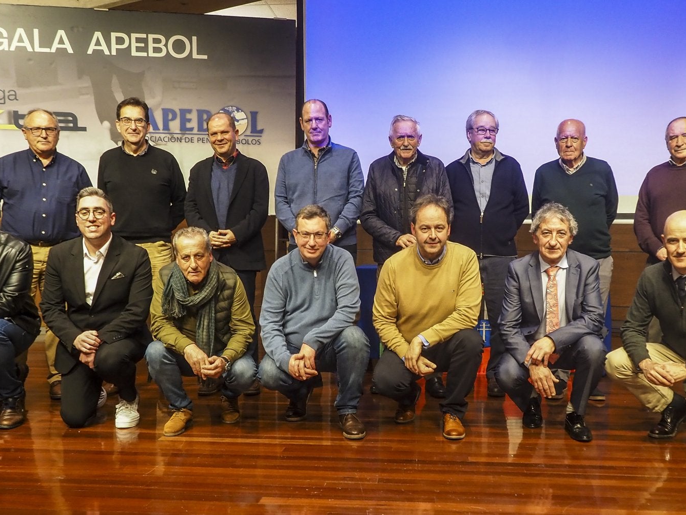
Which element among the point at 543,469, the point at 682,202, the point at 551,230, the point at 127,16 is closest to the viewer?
the point at 543,469

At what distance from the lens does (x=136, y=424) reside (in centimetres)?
313

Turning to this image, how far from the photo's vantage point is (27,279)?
325 cm

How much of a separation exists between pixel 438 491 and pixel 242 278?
181 cm

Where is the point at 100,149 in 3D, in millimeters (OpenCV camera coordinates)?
(-1723, -767, 4668)

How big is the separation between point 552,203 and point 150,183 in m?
2.21

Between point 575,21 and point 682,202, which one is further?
point 575,21

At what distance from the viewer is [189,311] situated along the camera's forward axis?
10.2ft

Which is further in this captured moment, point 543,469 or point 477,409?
point 477,409

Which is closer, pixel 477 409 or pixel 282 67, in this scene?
pixel 477 409

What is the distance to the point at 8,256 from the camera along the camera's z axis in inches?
126

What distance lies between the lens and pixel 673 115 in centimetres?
460

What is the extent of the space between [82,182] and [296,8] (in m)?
2.49

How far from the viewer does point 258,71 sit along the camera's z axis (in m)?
4.71

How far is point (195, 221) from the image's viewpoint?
12.2ft

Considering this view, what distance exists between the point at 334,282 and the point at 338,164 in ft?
3.05

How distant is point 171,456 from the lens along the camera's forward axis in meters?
2.71

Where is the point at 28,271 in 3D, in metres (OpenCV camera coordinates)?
(-1.56, 0.07, 3.25)

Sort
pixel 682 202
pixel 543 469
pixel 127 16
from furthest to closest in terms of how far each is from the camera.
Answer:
pixel 127 16 > pixel 682 202 > pixel 543 469

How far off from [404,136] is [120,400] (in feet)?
6.81

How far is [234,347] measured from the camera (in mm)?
3067

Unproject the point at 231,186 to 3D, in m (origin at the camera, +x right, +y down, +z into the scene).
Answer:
(-0.64, -0.41, 3.75)

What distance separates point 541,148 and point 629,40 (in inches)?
37.4
